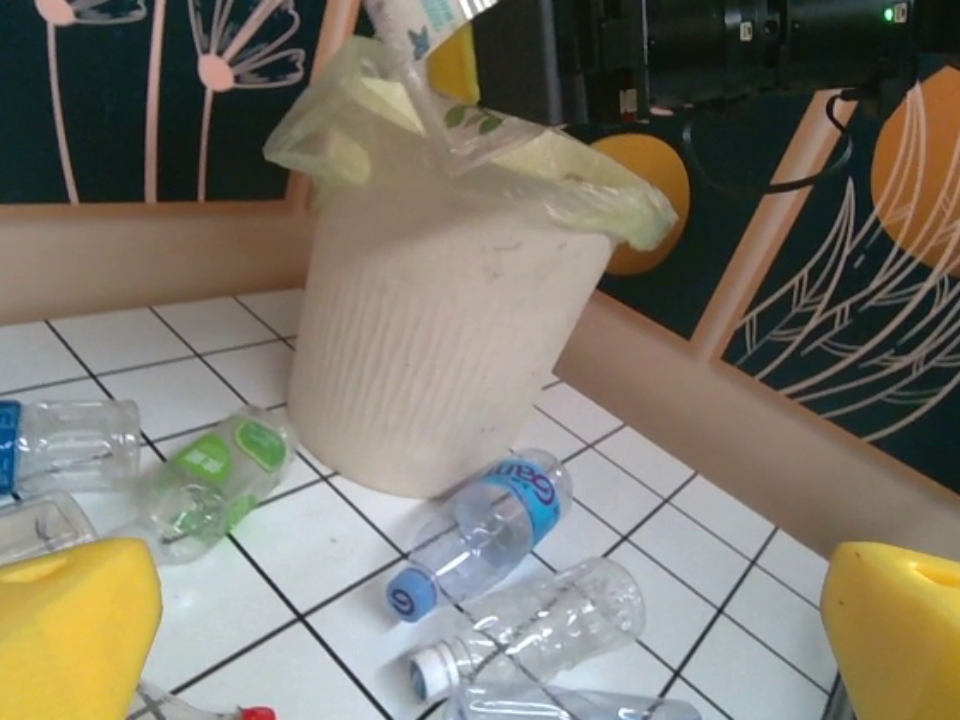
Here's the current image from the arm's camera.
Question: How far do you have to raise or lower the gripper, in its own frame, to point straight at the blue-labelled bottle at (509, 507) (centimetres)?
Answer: 27.7 centimetres down

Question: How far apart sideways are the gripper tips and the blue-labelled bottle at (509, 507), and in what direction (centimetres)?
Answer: 1.8 centimetres to the right

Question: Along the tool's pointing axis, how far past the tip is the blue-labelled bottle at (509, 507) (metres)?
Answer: 0.329 metres

